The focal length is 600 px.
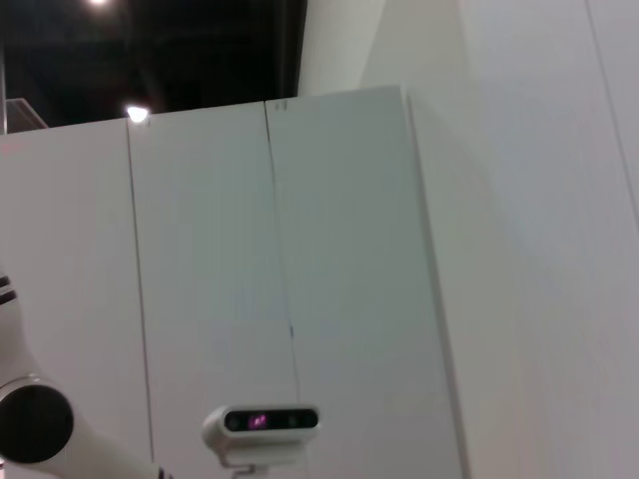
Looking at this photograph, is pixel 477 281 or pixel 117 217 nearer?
pixel 477 281

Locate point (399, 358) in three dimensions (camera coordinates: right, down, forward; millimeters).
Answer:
(175, 277, 1434)

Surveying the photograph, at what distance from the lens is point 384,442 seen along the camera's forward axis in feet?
4.633

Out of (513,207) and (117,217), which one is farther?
(117,217)

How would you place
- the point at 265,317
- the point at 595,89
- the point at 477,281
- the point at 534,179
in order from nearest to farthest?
the point at 595,89 → the point at 534,179 → the point at 477,281 → the point at 265,317

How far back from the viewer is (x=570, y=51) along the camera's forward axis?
2.557 feet

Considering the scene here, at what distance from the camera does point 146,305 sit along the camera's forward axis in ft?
4.836

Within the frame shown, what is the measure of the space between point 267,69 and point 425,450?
152.01 inches

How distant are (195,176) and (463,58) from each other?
2.361 ft

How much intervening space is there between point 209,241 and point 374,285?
0.421 meters

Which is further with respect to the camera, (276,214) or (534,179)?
(276,214)

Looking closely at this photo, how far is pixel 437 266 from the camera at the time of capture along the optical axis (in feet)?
4.663

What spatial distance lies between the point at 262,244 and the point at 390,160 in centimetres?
38.1

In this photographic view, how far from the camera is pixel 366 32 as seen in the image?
1819mm

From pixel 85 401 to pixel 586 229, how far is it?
1.183m

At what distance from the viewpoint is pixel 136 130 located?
1531 mm

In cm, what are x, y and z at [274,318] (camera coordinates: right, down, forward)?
(-12.5, 18.6, 145.9)

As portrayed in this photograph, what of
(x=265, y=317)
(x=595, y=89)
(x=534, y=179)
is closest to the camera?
(x=595, y=89)

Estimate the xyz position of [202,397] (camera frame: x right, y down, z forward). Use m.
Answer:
(-0.294, 0.370, 1.441)

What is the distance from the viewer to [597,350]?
2.632ft

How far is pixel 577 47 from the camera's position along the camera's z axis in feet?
2.504

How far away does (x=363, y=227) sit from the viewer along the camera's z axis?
4.853 ft

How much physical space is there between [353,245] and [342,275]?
7.8 centimetres
